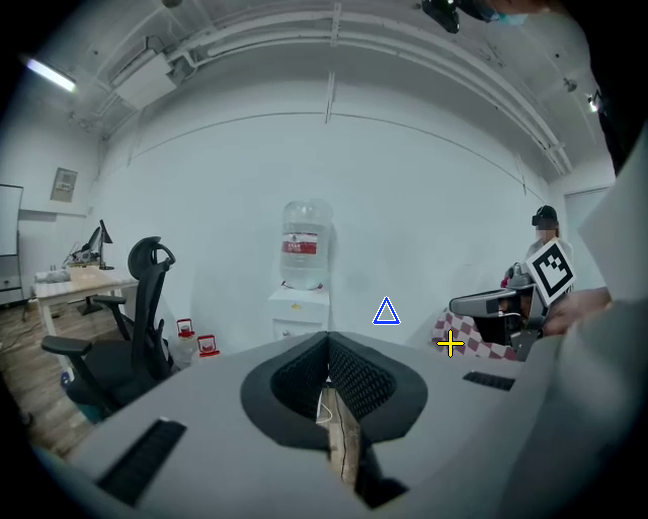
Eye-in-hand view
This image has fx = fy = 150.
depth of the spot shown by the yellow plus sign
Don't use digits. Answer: Seventy-eight centimetres.
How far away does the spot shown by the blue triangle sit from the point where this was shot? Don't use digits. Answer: Ninety-three centimetres.
